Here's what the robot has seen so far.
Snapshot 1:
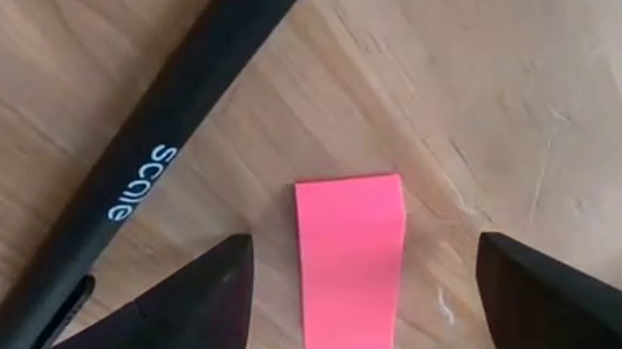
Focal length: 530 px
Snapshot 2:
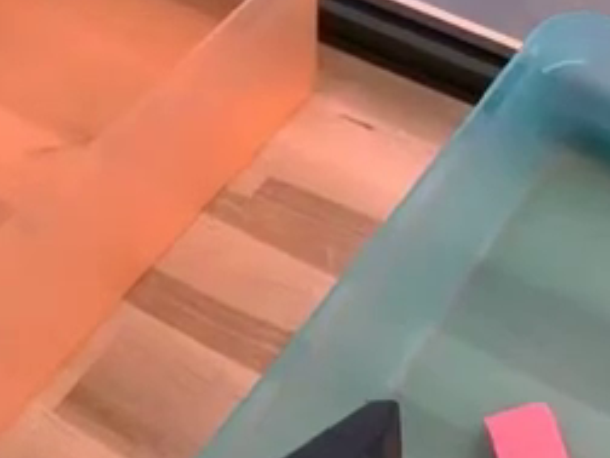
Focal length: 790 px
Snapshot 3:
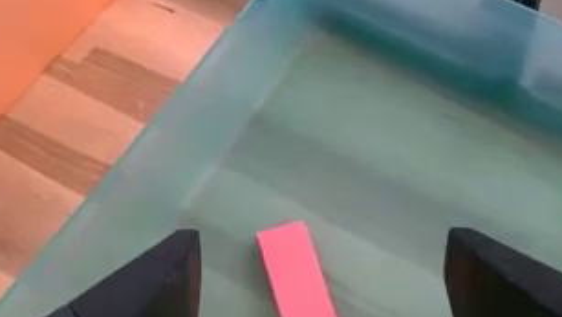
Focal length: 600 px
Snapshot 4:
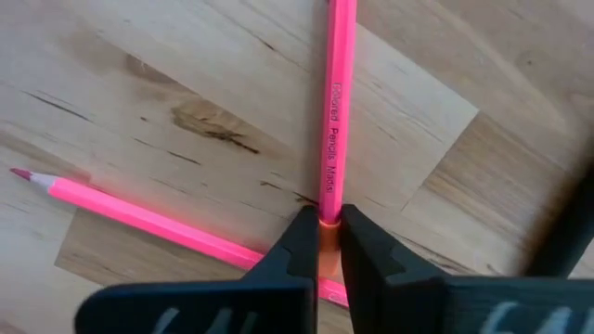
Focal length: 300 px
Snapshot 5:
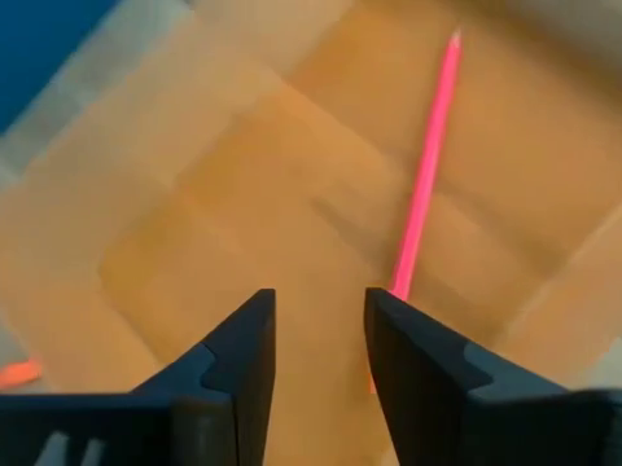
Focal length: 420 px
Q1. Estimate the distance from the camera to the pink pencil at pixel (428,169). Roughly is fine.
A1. ~206 mm

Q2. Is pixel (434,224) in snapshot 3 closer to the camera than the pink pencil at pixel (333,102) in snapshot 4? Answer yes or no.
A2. No

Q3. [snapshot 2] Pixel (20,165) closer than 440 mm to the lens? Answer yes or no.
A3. Yes

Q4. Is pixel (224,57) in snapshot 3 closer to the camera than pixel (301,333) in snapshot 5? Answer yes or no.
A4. No

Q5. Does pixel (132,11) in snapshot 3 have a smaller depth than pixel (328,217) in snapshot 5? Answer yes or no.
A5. No

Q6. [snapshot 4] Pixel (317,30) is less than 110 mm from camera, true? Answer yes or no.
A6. Yes

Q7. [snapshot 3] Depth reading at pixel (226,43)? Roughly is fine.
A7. ~230 mm

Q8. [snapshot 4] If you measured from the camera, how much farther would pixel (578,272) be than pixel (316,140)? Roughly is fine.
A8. ~22 mm

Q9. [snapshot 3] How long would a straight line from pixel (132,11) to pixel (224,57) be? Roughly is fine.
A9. ~106 mm

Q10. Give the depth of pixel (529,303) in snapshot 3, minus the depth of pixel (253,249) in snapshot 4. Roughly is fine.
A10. -28 mm

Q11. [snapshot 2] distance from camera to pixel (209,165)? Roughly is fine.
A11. ~306 mm

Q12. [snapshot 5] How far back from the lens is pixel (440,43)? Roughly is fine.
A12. ~224 mm

